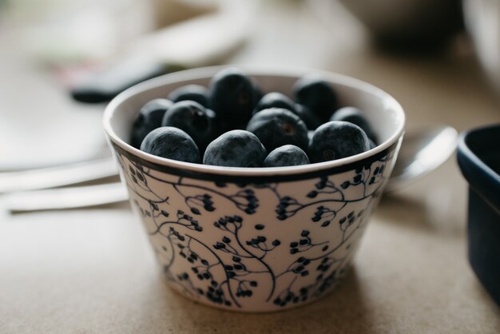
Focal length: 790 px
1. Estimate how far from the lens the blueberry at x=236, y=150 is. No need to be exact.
Roughly 23 cm.
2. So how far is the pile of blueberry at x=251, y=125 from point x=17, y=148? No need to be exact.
Roughly 14 cm.
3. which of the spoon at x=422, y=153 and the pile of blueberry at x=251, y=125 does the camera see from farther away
The spoon.
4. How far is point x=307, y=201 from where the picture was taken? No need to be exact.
Roughly 22 cm.
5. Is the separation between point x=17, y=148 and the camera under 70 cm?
Yes.
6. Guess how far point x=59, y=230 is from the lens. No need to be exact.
Roughly 29 cm.
